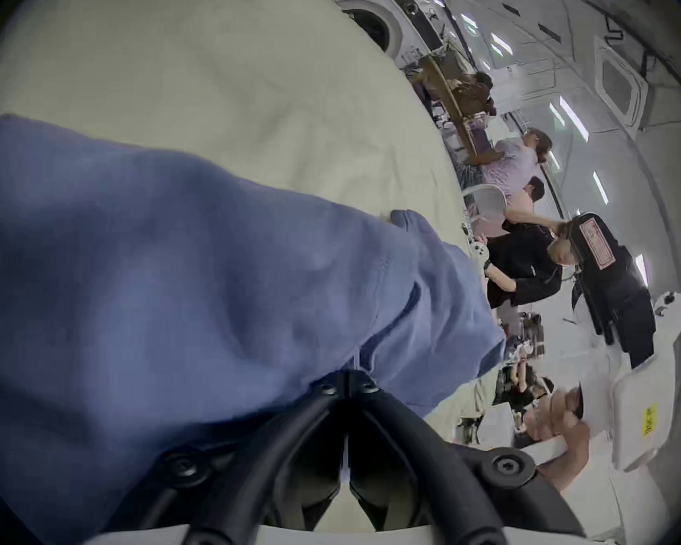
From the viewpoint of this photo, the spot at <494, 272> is 0.876 meters away.
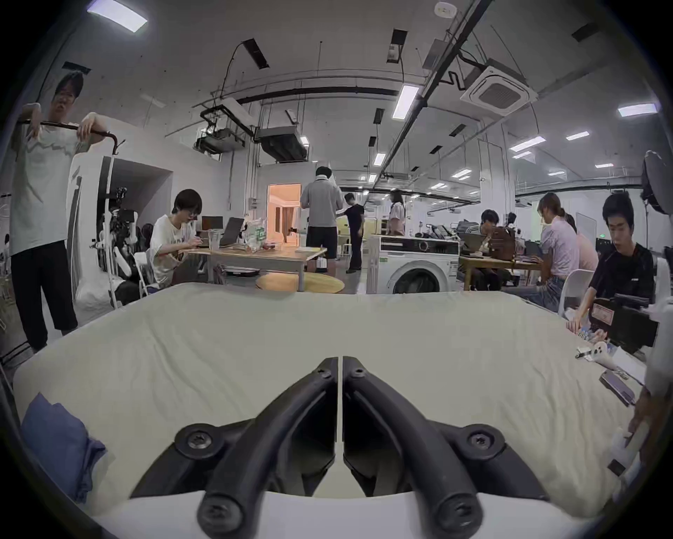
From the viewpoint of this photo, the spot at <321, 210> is 2.471 meters away.
